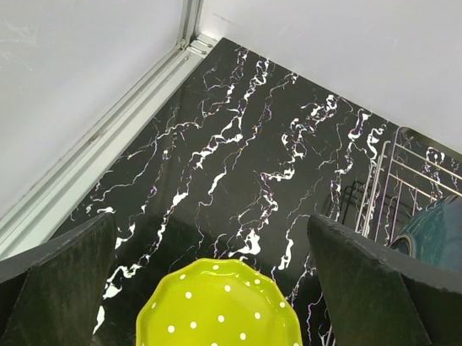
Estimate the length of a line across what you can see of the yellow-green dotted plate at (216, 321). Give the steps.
True size ≈ 19.0 cm
Edge pixels: (136, 319), (298, 319)
Size in the image = 298 − 136 = 162 px
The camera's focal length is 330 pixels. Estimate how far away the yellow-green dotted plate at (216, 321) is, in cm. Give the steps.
Depth = focal length × true size ÷ size in the image = 330 × 19.0 ÷ 162 = 38.7 cm
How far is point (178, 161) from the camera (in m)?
0.518
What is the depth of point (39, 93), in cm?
40.7
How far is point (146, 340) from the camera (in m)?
0.343
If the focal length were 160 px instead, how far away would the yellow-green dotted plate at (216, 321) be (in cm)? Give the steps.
Depth = focal length × true size ÷ size in the image = 160 × 19.0 ÷ 162 = 18.8 cm
